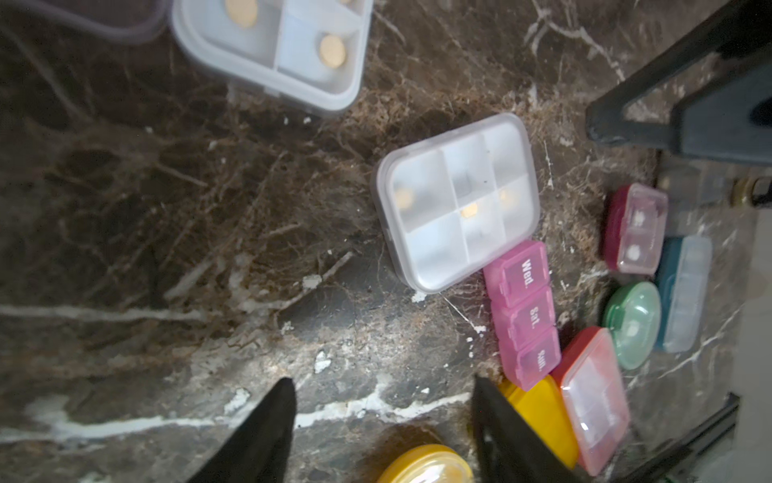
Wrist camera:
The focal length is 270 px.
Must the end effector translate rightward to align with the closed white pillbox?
yes
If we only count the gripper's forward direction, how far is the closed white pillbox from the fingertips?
around 0.071 m
